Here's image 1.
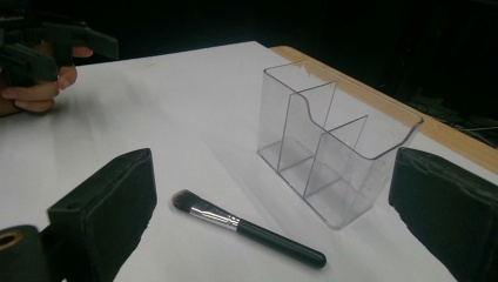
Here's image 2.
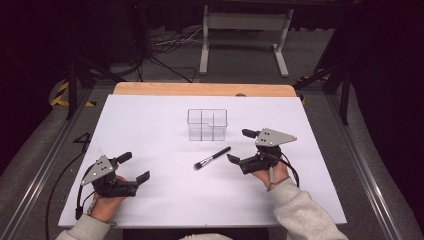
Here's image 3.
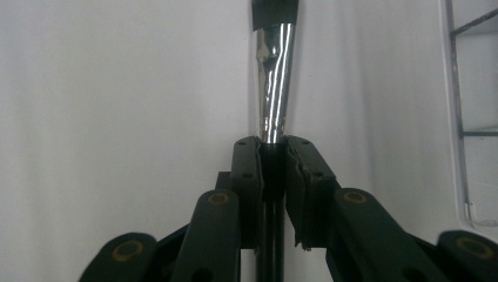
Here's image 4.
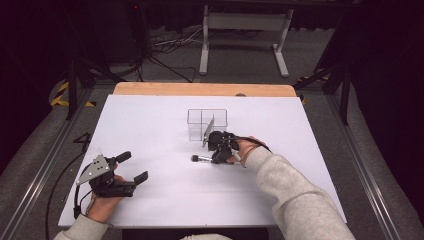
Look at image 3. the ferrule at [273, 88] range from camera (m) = 0.091
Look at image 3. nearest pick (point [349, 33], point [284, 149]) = point [284, 149]
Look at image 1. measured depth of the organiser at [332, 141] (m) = 0.193
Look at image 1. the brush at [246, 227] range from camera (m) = 0.214
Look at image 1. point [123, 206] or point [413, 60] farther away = point [413, 60]
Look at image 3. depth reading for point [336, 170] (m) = 0.113
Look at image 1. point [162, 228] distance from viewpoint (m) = 0.221
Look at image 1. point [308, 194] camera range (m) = 0.244
